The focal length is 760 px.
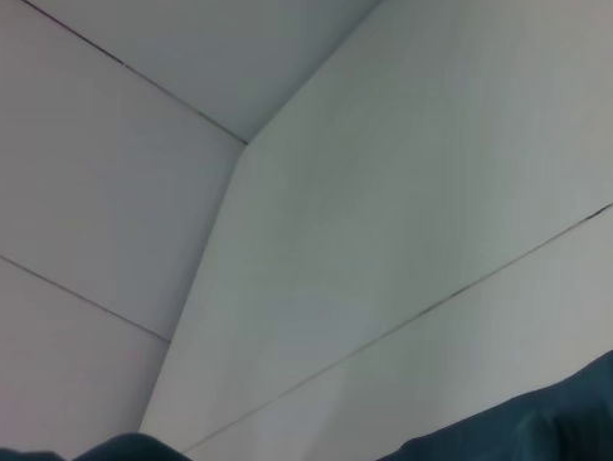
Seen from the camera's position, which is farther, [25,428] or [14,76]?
[14,76]

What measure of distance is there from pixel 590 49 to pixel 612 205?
5.97 inches

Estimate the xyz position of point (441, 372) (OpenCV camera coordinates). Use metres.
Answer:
(0.084, 0.088, 0.472)

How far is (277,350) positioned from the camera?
718mm

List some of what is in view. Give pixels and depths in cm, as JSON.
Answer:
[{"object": "shirt", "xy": [507, 446], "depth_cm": 37.4}]

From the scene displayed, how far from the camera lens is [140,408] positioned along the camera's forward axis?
1.014 metres

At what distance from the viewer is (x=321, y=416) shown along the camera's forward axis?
1.891 ft

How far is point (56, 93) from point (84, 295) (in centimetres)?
30.0

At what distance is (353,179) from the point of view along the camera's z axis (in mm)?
782

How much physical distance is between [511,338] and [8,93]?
2.841ft

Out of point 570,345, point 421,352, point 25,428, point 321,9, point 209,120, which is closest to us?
point 570,345

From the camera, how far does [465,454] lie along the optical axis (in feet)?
1.365

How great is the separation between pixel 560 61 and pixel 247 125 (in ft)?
2.442

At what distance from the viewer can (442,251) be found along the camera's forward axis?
547mm

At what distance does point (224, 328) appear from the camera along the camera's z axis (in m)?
0.887

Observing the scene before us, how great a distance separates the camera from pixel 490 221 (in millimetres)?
513

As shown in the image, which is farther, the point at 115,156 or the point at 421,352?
the point at 115,156

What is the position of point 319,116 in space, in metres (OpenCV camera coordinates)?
(0.017, -0.152, 1.011)
